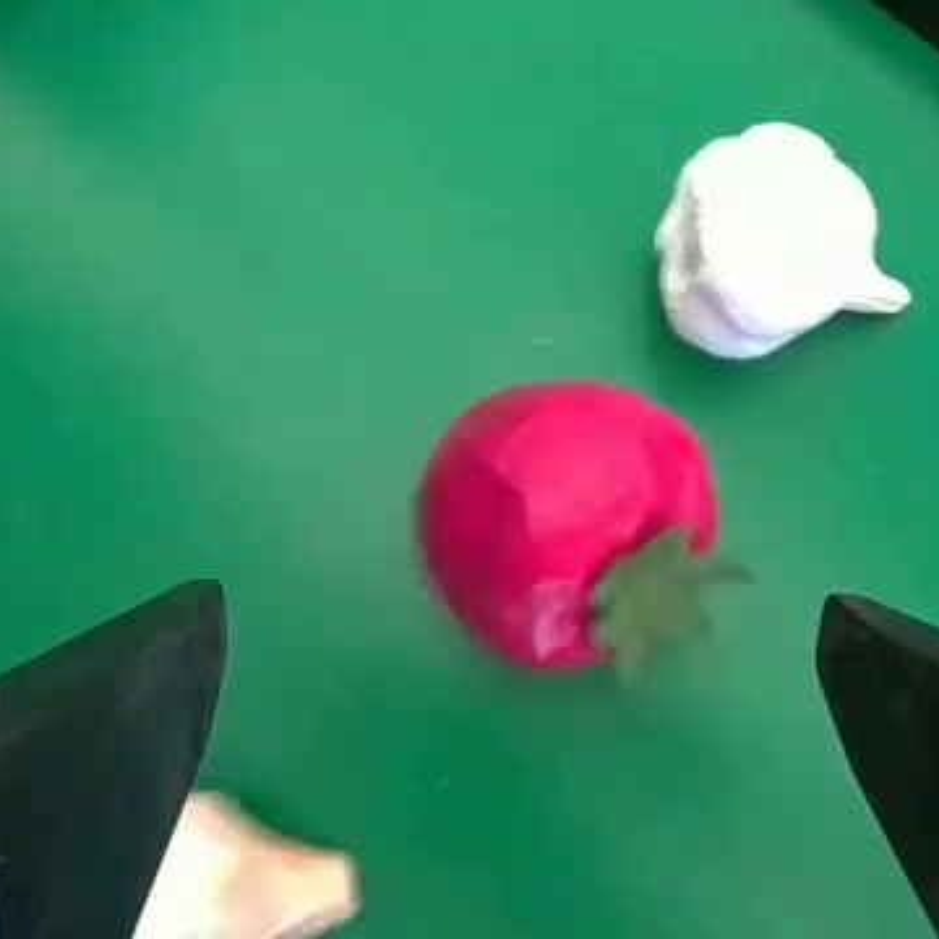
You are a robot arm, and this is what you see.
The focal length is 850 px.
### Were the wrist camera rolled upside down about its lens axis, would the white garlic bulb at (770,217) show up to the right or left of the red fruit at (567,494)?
Left

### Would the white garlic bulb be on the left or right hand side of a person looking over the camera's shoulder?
Right

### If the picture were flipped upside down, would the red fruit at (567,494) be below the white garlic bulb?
No

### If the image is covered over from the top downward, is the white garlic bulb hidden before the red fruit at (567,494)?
Yes

